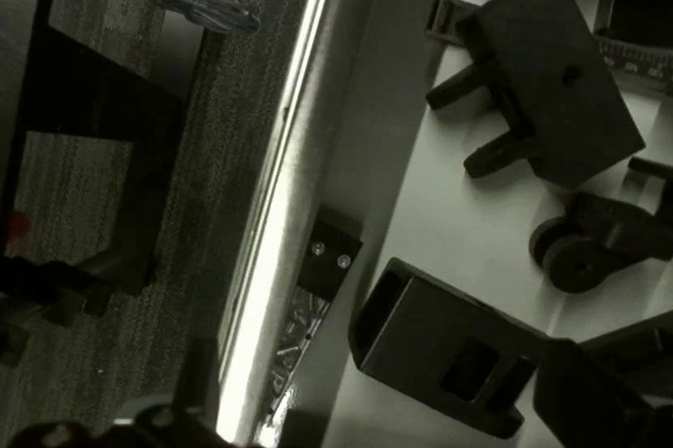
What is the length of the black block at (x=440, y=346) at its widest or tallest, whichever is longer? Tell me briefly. 71 millimetres.
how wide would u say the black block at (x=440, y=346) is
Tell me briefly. Just about 46 millimetres.
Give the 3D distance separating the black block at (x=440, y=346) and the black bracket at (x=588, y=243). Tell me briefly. It comes to 73 millimetres.
